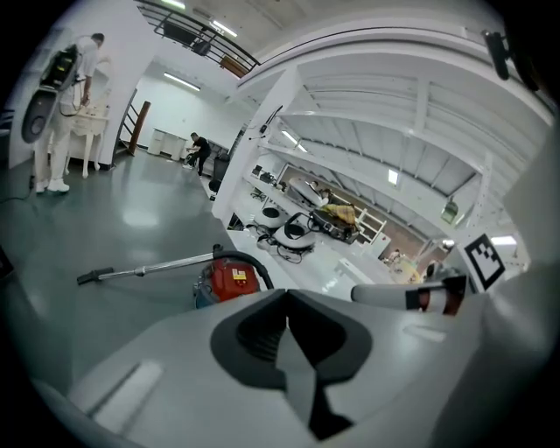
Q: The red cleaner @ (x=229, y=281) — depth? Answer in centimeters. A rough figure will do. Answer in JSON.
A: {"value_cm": 53}
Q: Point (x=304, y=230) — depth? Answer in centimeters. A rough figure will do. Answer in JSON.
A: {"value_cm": 117}
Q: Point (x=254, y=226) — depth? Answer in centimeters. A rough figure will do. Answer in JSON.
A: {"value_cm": 129}
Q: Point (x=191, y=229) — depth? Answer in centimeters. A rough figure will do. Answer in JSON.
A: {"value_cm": 126}
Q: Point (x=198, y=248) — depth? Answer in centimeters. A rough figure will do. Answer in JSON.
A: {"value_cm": 109}
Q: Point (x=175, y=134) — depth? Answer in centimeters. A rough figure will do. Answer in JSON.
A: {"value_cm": 289}
